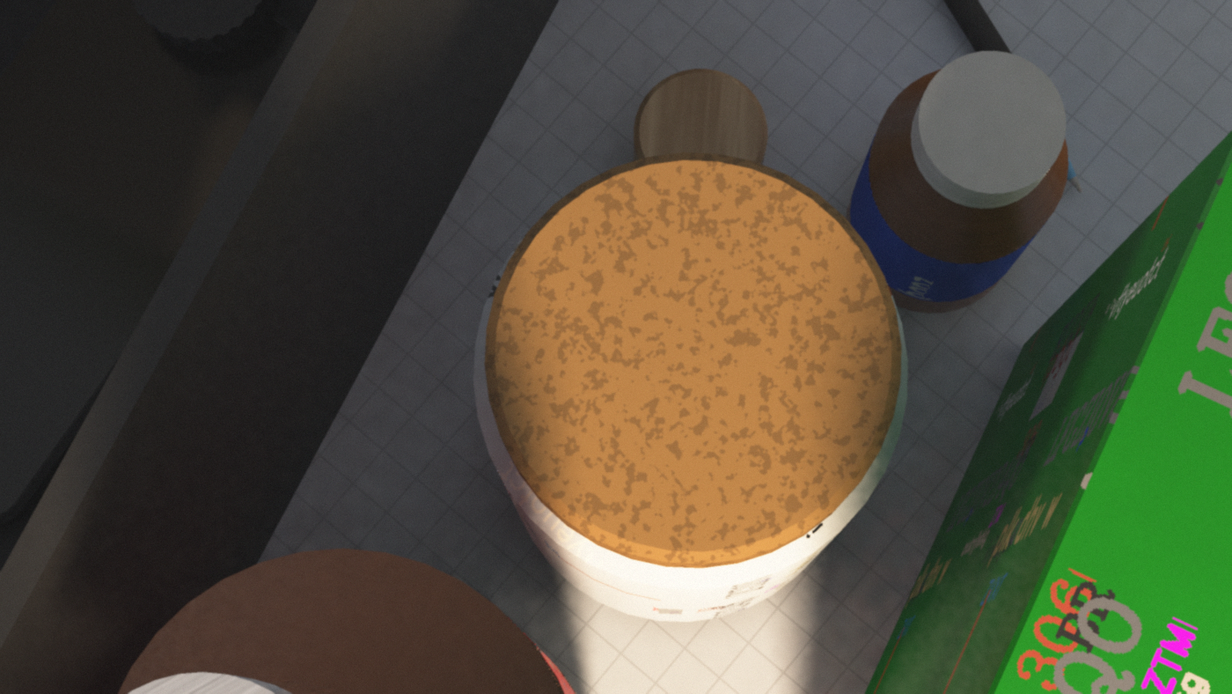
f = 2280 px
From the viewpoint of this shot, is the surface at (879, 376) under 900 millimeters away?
yes
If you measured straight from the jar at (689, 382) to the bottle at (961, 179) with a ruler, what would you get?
86 millimeters
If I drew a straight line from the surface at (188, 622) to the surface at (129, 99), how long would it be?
235 millimeters
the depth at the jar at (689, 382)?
412 millimeters
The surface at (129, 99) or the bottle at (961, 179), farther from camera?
the surface at (129, 99)
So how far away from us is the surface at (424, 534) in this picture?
549 millimeters
